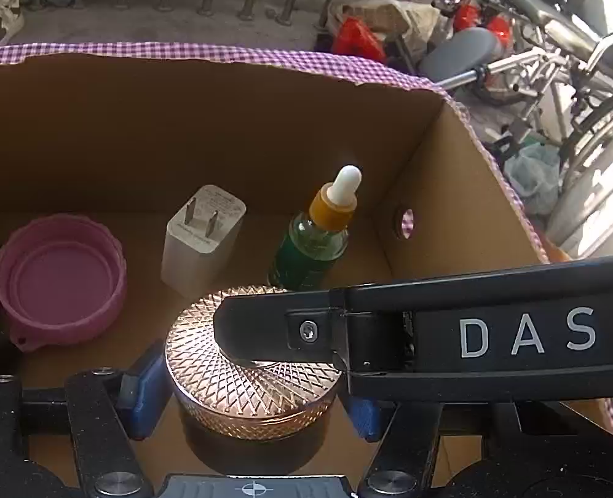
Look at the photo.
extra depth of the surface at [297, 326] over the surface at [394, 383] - 3.0 centimeters
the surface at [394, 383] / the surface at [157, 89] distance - 18.6 centimeters
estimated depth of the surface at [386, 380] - 7.2 centimeters
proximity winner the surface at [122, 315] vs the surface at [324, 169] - the surface at [122, 315]
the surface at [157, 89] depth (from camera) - 20.4 centimeters
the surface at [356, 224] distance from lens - 32.1 centimeters
